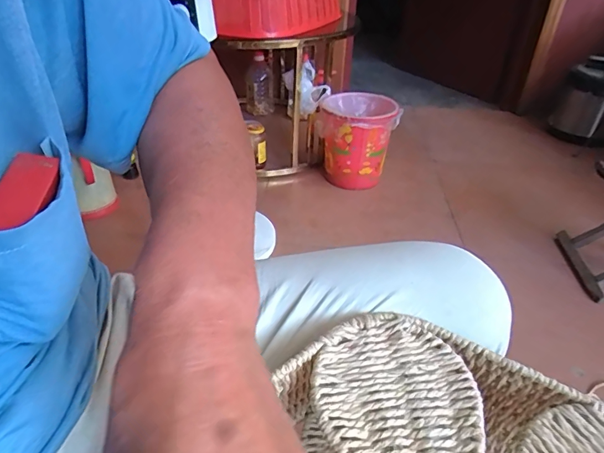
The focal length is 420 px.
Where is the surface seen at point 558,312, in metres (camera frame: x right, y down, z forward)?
(0.667, 0.224, 1.118)

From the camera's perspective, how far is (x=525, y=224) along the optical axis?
1.26 meters

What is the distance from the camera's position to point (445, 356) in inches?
11.94

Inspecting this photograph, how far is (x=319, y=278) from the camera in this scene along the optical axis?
35.6cm

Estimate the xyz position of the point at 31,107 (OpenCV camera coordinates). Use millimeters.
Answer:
(-143, -63, 220)

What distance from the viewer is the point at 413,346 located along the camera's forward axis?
0.31 metres

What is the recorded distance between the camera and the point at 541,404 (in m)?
0.32

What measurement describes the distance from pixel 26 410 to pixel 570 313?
1.21m

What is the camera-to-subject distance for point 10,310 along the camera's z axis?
0.21m

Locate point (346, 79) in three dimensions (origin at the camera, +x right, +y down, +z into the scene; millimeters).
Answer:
(200, -666, 1920)

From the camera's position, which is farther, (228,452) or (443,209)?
(443,209)

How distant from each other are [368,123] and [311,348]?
1049 millimetres

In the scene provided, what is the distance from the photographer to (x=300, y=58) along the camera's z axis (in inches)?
51.70

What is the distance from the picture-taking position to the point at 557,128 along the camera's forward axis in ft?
6.18

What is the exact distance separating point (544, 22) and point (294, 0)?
97.3cm

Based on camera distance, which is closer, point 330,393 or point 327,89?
point 330,393

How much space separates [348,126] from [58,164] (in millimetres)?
1106

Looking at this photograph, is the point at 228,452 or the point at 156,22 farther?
the point at 156,22

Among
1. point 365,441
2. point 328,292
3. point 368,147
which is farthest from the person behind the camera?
point 368,147

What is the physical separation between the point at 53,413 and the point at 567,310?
1.19m

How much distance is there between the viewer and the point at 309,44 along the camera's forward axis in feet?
4.17

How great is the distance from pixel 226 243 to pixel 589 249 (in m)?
1.31

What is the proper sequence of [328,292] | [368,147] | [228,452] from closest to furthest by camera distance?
[228,452] < [328,292] < [368,147]
